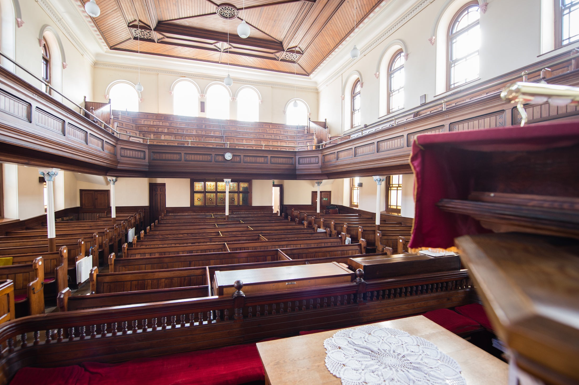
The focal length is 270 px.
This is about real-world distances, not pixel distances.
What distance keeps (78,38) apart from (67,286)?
1100 cm

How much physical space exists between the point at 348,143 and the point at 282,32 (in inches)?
291

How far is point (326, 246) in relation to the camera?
595 centimetres

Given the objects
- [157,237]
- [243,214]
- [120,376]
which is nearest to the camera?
[120,376]

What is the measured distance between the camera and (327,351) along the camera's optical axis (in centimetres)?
189

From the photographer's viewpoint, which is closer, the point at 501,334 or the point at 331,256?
the point at 501,334

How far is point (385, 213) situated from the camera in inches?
441

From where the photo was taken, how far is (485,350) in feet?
10.6

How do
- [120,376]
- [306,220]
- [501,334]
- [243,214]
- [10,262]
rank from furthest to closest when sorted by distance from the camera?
1. [243,214]
2. [306,220]
3. [10,262]
4. [120,376]
5. [501,334]

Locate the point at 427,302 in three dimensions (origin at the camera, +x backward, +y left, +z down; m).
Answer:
(-3.40, -1.70, 1.36)

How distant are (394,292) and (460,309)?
0.90 meters

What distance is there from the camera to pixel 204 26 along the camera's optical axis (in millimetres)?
12503

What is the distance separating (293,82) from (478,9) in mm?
10119

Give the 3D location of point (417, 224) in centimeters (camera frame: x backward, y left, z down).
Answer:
(-109, -50, 13)

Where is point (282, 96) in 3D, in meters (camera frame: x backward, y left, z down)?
(-16.37, 0.47, -5.69)

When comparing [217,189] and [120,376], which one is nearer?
[120,376]

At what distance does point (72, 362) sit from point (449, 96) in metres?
9.62

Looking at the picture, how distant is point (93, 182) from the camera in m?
11.4

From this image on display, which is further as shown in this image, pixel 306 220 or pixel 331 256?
pixel 306 220

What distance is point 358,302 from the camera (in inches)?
121

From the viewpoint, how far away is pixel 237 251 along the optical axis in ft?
18.0

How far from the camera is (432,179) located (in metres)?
1.04

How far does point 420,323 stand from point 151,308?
241 cm
